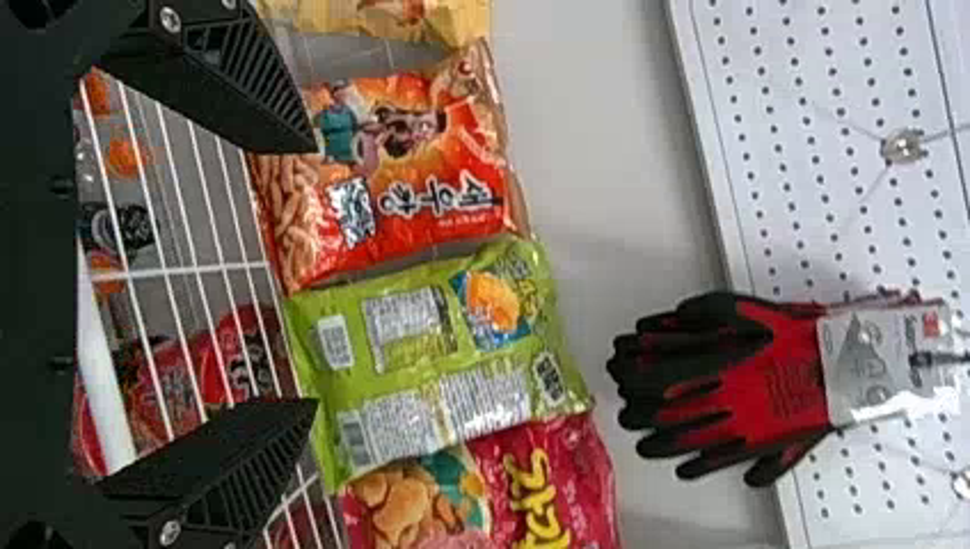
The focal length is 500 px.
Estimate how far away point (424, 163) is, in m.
0.381
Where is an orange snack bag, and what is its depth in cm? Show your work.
Position in the image: (406, 188)
Opposite edges: (260, 199), (506, 136)
Apparent size = sqrt((506 - 260)^2 + (199 - 136)^2) = 254 px
Physical size ≈ 19.7 cm
Depth = focal length * physical size / apparent size = 500 * 19.7 / 254 = 38.8 cm
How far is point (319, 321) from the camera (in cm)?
37.6
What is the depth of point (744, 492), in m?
0.439
